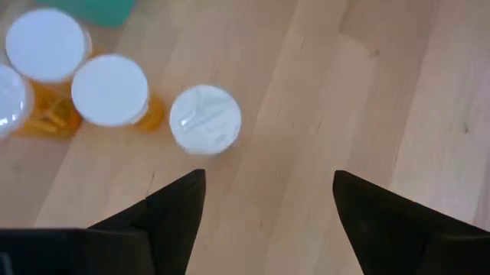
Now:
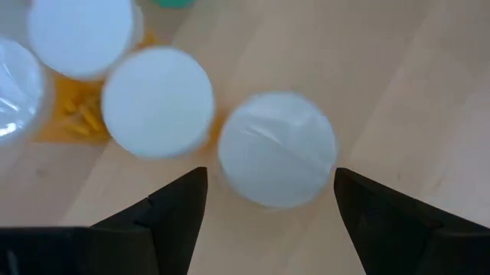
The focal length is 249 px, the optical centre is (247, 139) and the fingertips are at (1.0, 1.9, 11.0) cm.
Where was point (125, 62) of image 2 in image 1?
[82, 68]
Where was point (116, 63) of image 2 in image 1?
[77, 69]
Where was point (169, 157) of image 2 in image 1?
[122, 125]
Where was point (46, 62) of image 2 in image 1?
[23, 72]
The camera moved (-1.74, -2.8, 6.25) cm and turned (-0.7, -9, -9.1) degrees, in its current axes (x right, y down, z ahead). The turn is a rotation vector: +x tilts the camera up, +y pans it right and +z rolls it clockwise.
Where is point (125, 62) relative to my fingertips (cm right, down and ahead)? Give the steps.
Match in image 1: (82, 68)
Lens distortion: small, but the shift is too small to rely on once the turn is undone
Depth ~ 9.9 cm
Right of the camera = (x - centre x) * depth / focal length = (125 - 247) * 9.9 / 249 = -4.9 cm
Down from the camera = (y - centre y) * depth / focal length = (62 - 139) * 9.9 / 249 = -3.1 cm
Offset = (right, down, depth) - fingertips = (-4.9, -3.1, 9.9) - (1.0, 1.9, 11.0) = (-5.9, -5.0, -1.1) cm
Between the fingers? no
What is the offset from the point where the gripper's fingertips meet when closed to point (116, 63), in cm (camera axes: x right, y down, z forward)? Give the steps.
Match in image 1: (77, 69)
Lens distortion: small
Without the rotation = (77, 69) rotated by (0.7, 9, 9.1) degrees = (140, 51)
Shift in x = 140 - 116 = 24 px
Pixels from centre = 140 - 247 = -107 px
Depth = (focal length * move right - pixels from centre * move ahead) / shift = (249 * (-1.74) - (-107) * 6.25) / 24 = (-433.26 - (-668.75)) / 24 = 235.49 / 24 = 9.8 cm
Right of the camera = (x - centre x) * depth / focal length = (116 - 247) * 9.8 / 249 = -5.2 cm
Down from the camera = (y - centre y) * depth / focal length = (63 - 139) * 9.8 / 249 = -3.0 cm
Offset = (right, down, depth) - fingertips = (-5.2, -3.0, 9.8) - (1.0, 1.9, 11.0) = (-6.2, -4.9, -1.2) cm
Between the fingers? no
